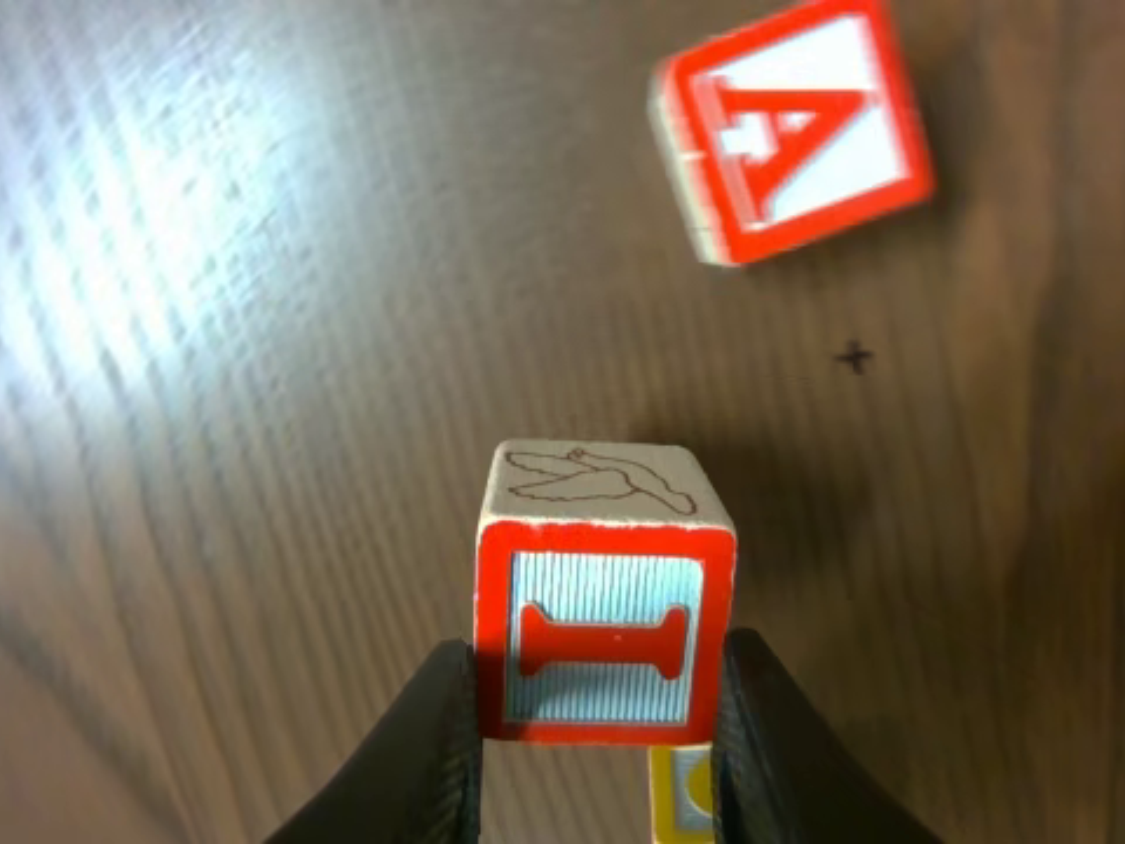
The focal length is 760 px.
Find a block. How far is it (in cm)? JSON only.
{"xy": [603, 535], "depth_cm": 8.6}
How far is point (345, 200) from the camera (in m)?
0.137
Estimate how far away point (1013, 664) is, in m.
0.150
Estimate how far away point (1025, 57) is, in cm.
12.6
